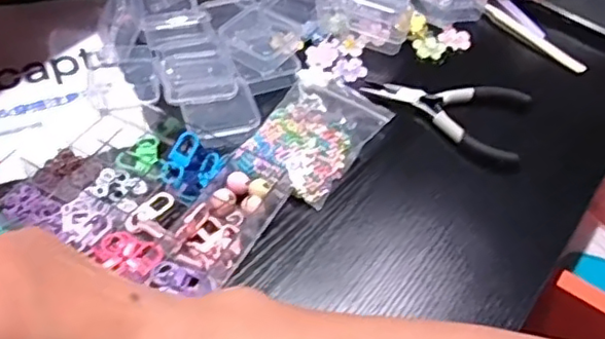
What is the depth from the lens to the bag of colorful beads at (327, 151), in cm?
40.6
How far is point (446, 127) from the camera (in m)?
0.42
